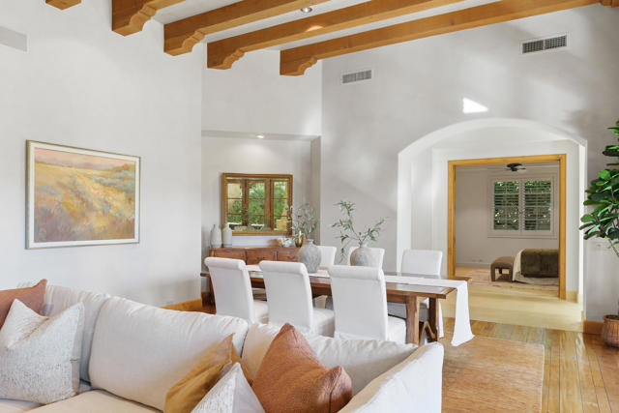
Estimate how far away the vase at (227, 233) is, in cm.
706.8
